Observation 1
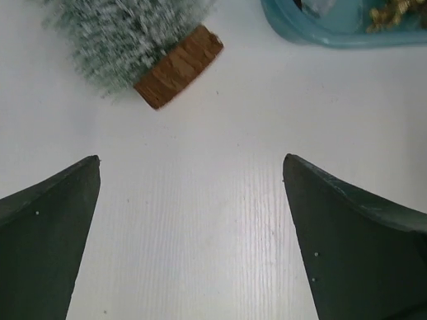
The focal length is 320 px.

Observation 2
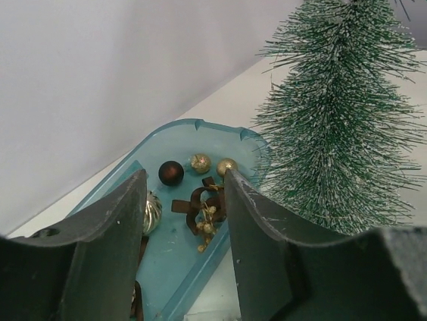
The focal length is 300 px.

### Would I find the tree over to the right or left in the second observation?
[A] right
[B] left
[A] right

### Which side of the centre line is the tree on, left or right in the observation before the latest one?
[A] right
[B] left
[B] left

